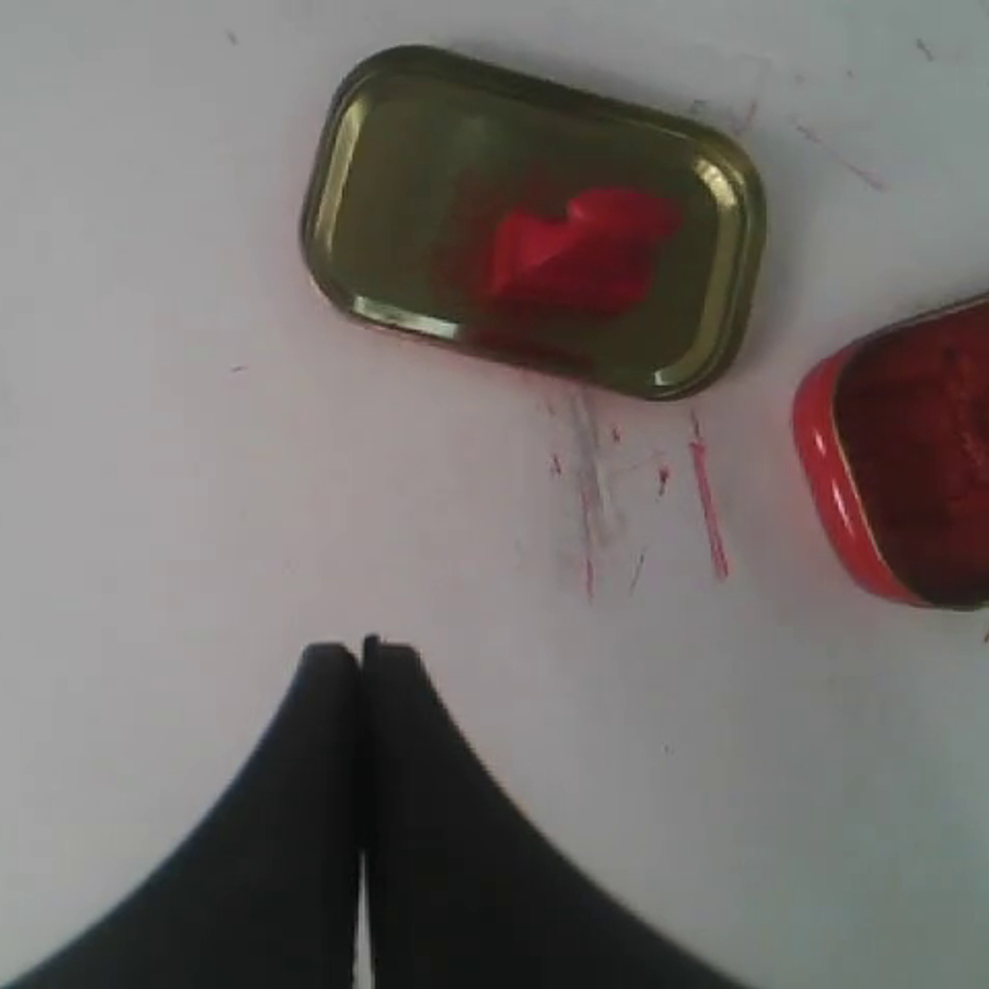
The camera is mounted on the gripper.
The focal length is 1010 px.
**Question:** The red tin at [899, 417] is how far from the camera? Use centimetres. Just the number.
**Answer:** 30.2

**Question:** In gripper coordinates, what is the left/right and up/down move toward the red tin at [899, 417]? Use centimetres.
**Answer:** 16.2 to the right; 2.5 down

